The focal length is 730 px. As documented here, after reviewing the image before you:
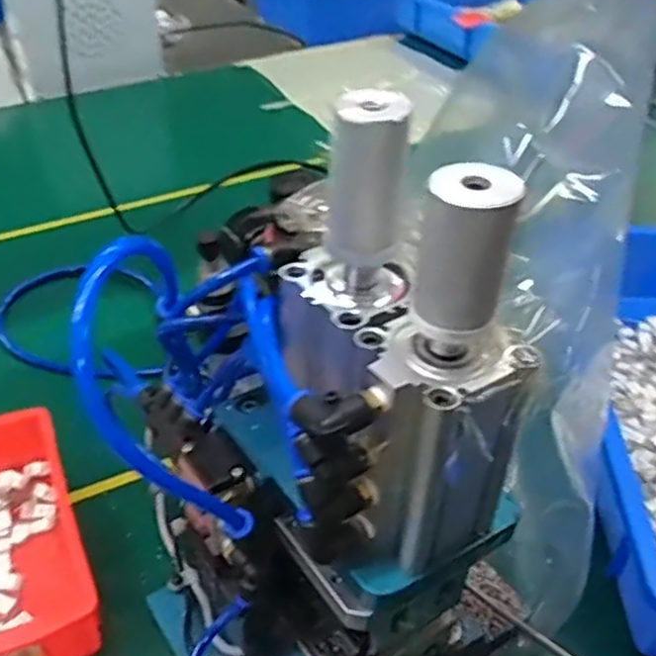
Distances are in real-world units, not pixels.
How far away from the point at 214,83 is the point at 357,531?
98.7 cm

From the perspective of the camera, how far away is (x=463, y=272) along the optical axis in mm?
243

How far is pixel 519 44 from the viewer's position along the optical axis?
36.61 inches

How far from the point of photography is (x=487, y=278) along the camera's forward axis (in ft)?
0.806

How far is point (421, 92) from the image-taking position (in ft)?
3.930

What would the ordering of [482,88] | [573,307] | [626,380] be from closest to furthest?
[573,307] < [626,380] < [482,88]

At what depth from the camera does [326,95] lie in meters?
1.142

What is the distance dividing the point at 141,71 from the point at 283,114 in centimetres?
24.3

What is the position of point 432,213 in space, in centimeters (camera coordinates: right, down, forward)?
(3.2, -3.5, 23.3)

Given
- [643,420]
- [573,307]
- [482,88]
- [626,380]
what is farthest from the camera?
[482,88]

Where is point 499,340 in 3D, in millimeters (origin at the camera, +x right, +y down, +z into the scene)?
(63, 5, 278)

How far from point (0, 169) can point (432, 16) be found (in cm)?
77.0

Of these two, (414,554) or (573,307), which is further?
(573,307)

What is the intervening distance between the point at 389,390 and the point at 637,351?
1.688ft

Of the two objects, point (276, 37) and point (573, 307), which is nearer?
point (573, 307)

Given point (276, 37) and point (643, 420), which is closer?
point (643, 420)

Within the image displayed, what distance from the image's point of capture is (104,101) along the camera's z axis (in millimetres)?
1166

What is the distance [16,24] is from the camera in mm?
1092

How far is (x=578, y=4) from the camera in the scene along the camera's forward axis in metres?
0.785

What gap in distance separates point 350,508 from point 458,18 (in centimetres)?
111.9

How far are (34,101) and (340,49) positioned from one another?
492 millimetres

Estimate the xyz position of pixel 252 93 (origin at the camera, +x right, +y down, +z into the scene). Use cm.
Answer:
(-12.0, -36.4, 116.8)

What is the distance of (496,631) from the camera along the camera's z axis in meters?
0.456
